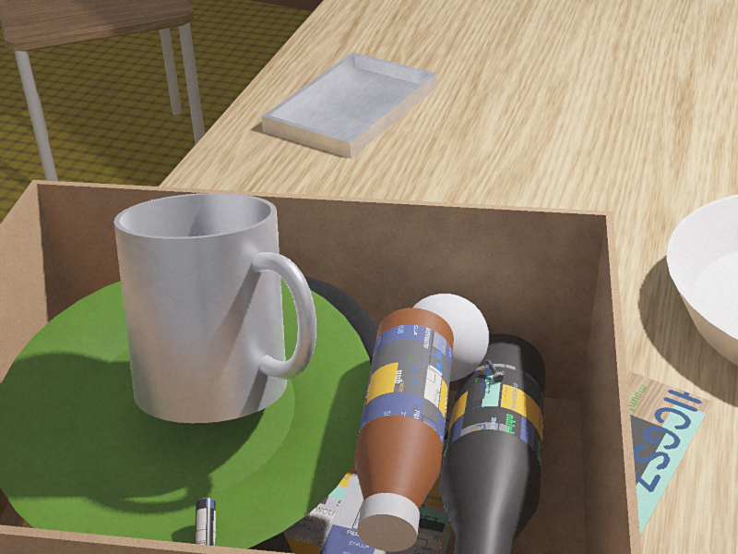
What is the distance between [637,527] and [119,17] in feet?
7.301

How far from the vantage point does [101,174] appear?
278.6 cm

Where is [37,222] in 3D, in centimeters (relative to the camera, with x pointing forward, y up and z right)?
(73.8, 3.8, -23.3)

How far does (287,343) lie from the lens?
664 millimetres

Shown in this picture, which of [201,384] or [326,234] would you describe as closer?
[201,384]

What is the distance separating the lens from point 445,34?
1317 mm

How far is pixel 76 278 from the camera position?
78.1 cm

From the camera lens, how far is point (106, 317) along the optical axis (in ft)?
2.227

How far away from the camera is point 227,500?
22.87 inches

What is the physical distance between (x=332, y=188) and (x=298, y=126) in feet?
0.333

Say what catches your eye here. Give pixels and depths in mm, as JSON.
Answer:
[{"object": "mug", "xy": [208, 306], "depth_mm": 556}, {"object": "tray", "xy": [350, 104], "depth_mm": 1169}]

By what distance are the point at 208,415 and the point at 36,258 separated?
237 millimetres

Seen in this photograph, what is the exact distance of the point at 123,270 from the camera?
0.571 m

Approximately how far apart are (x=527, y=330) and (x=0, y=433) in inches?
14.21

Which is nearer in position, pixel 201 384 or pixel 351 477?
pixel 201 384

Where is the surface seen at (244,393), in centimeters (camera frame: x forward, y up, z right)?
(58.1, -6.5, -6.9)

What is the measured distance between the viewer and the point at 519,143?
109.8 cm

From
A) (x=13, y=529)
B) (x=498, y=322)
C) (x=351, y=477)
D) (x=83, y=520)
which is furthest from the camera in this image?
(x=498, y=322)
